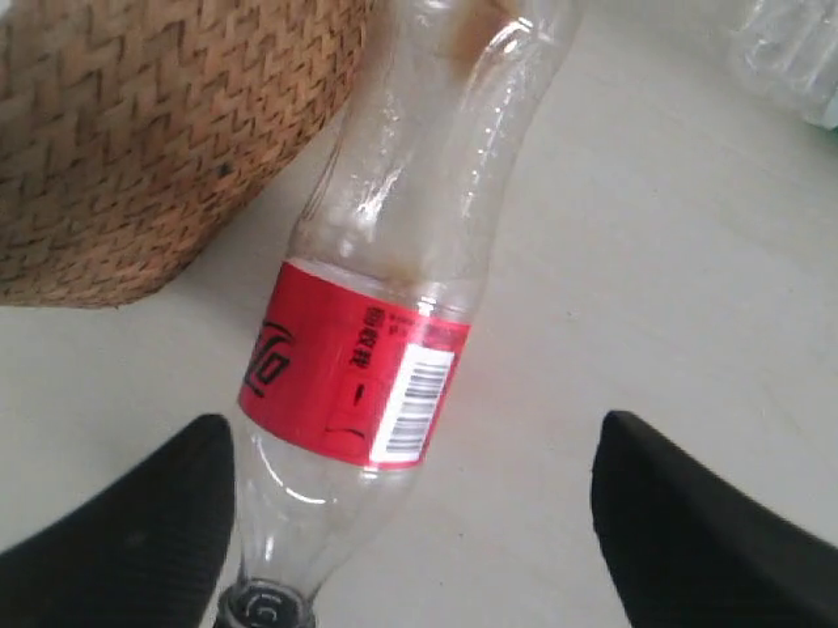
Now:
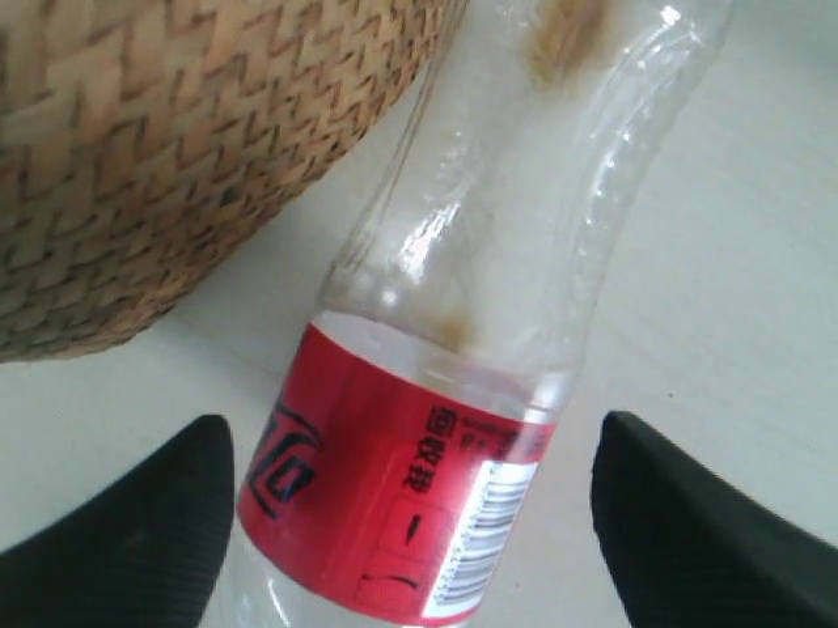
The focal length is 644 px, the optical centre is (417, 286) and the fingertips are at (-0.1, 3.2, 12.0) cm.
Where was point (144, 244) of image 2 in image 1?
[171, 202]
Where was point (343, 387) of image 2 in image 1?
[305, 299]
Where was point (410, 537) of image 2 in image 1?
[357, 400]
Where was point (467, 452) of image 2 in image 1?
[394, 338]
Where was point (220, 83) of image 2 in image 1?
[213, 90]
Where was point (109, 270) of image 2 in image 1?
[147, 221]
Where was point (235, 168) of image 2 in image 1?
[227, 148]
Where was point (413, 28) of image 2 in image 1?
[351, 42]
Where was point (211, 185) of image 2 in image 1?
[212, 160]
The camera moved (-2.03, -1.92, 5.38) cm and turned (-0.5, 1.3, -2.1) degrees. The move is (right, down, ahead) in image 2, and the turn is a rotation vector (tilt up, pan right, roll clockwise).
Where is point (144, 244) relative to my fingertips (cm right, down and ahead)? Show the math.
In image 1: (171, 202)
Lens distortion: small
With the camera's turn undone = (171, 202) rotated by (0.5, -1.3, 2.1) degrees = (157, 186)
Shift in y = 186 - 244 = -58 px
Pixels from centre = 186 - 286 = -100 px
Depth = (focal length * move down - pixels from centre * move ahead) / shift = (644 * (-1.92) - (-100) * 5.38) / (-58) = (-1236.48 - (-538)) / (-58) = -698.48 / (-58) = 12.0 cm
Right of the camera = (x - centre x) * depth / focal length = (144 - 417) * 12.0 / 644 = -5.1 cm
Down from the camera = (y - centre y) * depth / focal length = (244 - 286) * 12.0 / 644 = -0.8 cm
From the fingertips = (right, down, depth) - fingertips = (-5.1, -0.8, 12.0) - (-0.1, 3.2, 12.0) = (-5.0, -4.0, 0.0) cm
Between the fingers? no
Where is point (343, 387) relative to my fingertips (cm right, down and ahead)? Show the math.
In image 1: (305, 299)
Lens distortion: small
With the camera's turn undone = (305, 299) rotated by (0.5, -1.3, 2.1) degrees = (290, 289)
Shift in y = 289 - 387 = -98 px
Pixels from centre = 289 - 286 = 3 px
Depth = (focal length * move down - pixels from centre * move ahead) / shift = (644 * (-1.92) - 3 * 5.38) / (-98) = (-1236.48 - 16.14) / (-98) = -1252.62 / (-98) = 12.8 cm
Right of the camera = (x - centre x) * depth / focal length = (343 - 417) * 12.8 / 644 = -1.5 cm
Down from the camera = (y - centre y) * depth / focal length = (387 - 286) * 12.8 / 644 = 2.0 cm
From the fingertips = (right, down, depth) - fingertips = (-1.5, 2.0, 12.8) - (-0.1, 3.2, 12.0) = (-1.4, -1.2, 0.8) cm
Between the fingers? maybe
